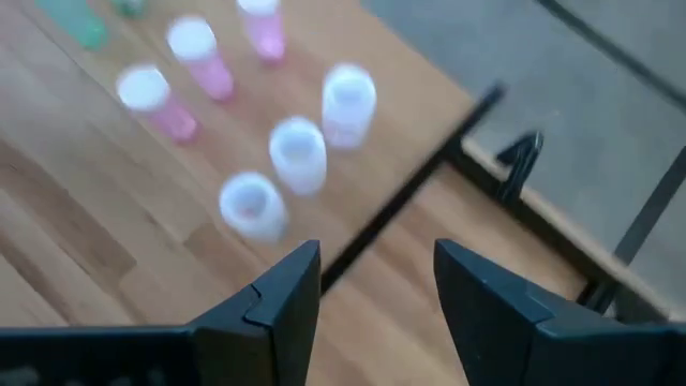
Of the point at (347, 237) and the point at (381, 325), the point at (347, 237) is higher.
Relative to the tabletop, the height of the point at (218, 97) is 15 cm.
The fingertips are 29 cm off the tabletop.
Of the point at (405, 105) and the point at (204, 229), the point at (405, 105) is higher.
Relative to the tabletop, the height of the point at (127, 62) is 15 cm.
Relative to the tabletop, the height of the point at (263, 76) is 15 cm.
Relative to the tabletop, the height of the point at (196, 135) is 15 cm.
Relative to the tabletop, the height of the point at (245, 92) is 14 cm.
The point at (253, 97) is 14 cm above the tabletop.
